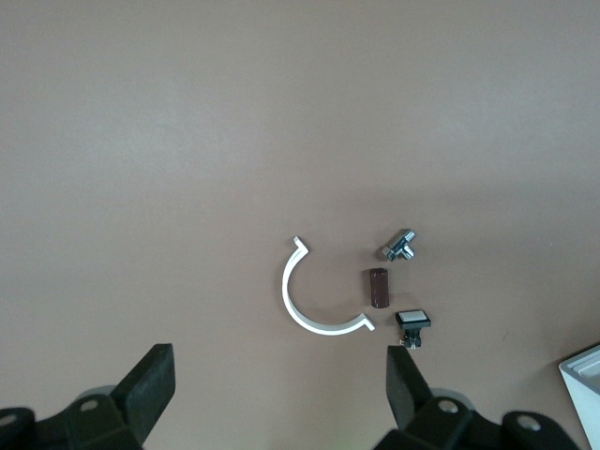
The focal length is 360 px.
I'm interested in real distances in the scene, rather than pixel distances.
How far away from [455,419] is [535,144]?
618 millimetres

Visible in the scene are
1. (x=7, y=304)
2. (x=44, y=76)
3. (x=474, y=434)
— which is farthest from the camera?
(x=7, y=304)

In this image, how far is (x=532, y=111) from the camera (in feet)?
1.882

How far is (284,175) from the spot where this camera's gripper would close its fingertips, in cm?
43.8

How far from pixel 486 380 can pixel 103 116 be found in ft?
2.573

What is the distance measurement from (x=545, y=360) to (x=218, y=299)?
0.594 metres

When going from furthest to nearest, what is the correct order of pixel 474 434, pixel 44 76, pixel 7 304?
1. pixel 7 304
2. pixel 44 76
3. pixel 474 434

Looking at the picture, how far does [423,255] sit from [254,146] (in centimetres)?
32.9

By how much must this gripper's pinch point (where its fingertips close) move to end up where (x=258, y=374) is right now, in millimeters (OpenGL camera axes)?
(-68, -193, -470)

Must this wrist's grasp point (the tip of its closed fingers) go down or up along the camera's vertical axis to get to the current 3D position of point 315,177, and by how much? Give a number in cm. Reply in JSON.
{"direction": "up", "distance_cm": 14.4}

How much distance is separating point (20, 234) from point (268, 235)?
1.303ft

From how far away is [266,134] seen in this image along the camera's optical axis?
564 mm

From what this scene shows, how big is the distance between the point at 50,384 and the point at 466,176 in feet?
2.584

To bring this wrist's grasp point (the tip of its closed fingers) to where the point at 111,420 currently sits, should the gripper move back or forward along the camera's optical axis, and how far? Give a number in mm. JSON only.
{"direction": "back", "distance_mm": 66}

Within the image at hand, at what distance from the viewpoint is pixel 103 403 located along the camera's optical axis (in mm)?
106

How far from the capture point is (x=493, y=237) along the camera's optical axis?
0.608m

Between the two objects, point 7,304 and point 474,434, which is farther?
point 7,304

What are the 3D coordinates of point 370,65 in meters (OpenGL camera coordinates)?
(0.104, 0.250, -0.552)

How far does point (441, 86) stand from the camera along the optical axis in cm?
56.2

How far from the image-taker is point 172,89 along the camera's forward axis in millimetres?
547

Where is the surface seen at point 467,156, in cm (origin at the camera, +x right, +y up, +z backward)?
(26.5, 11.7, -58.2)

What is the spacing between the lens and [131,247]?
1.926 feet

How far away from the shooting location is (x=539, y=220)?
60.6cm

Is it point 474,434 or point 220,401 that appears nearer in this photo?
point 474,434

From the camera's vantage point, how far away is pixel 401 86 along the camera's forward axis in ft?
1.836

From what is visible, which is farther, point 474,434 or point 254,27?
point 254,27

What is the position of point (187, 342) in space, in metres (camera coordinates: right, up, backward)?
(-0.197, -0.194, -0.619)
